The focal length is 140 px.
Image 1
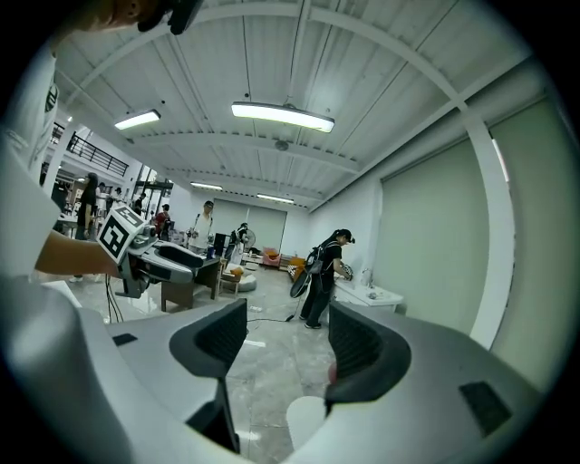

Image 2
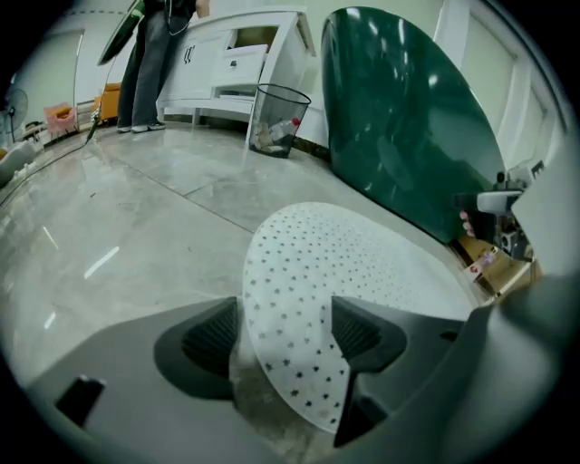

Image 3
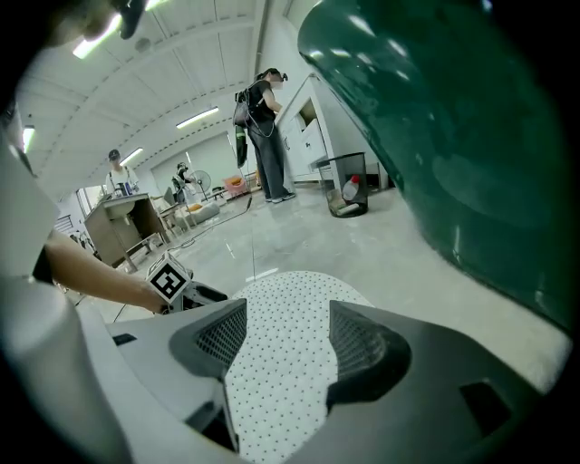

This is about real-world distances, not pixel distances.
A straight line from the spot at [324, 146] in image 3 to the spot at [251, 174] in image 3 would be 4.56 metres long.
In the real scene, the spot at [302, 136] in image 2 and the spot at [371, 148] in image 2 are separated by 0.51 metres, point to point.
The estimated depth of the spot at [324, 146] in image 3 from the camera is 0.68 metres.
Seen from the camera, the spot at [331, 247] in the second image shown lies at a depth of 0.14 metres.
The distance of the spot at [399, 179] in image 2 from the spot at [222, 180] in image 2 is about 0.55 metres.
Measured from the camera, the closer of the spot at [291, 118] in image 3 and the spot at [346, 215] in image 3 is the spot at [346, 215] in image 3.
